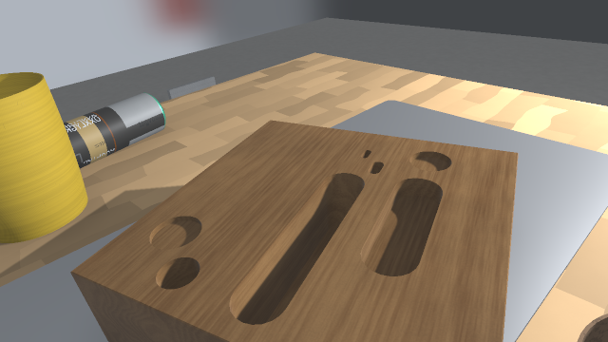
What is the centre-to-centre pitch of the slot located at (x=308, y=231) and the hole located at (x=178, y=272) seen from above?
73 mm.
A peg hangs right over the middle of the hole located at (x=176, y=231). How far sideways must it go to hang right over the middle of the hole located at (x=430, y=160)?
176 mm.
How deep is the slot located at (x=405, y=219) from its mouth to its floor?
14 mm.
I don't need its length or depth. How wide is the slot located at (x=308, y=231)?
28 mm.
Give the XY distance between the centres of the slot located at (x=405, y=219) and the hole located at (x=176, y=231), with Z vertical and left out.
134 mm.
